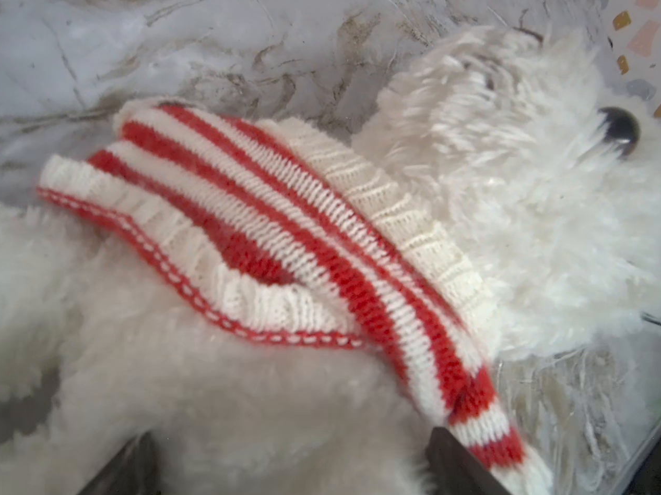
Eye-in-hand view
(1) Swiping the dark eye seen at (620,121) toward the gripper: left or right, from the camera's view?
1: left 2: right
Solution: 1
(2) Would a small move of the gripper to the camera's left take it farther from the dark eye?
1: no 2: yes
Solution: 2
